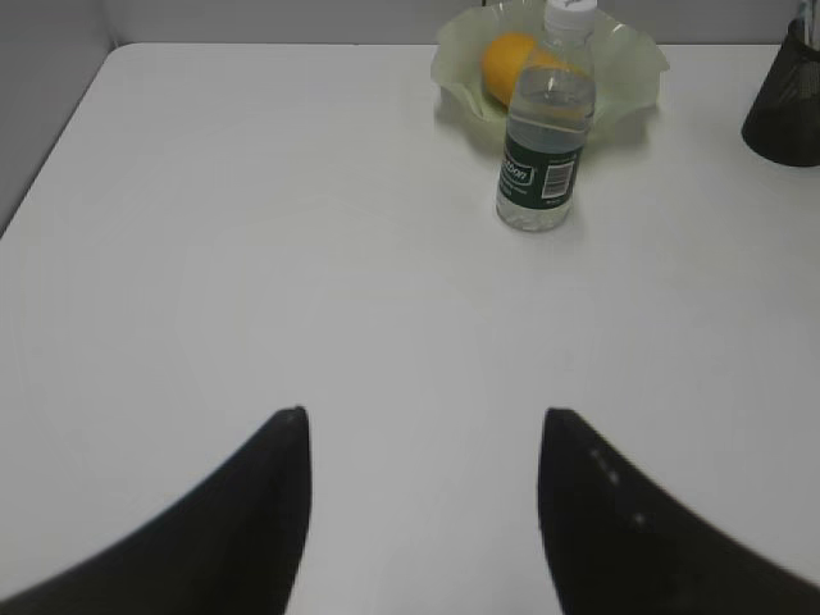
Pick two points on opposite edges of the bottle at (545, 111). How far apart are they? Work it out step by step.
Actual span ≈ 5.7 cm
Opposite edges: (510, 103), (591, 123)
Span in the image = sqrt((591 - 510)^2 + (123 - 103)^2) = 83 px
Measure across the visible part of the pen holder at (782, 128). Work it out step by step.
Actual span ≈ 9.7 cm
Opposite edges: (780, 48), (780, 163)
Span in the image = 163 - 48 = 115 px
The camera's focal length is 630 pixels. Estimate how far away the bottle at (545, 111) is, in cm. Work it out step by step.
Depth = focal length * actual span / span in the image = 630 * 5.7 / 83 = 43.3 cm
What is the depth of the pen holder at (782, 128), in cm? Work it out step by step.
Depth = focal length * actual span / span in the image = 630 * 9.7 / 115 = 53.1 cm
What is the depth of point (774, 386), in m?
0.405
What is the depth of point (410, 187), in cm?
53.2
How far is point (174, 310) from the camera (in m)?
0.440
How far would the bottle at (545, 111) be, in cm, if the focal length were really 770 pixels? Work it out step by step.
Depth = focal length * actual span / span in the image = 770 * 5.7 / 83 = 52.9 cm
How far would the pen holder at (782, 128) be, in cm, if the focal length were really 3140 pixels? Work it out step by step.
Depth = focal length * actual span / span in the image = 3140 * 9.7 / 115 = 264.9 cm
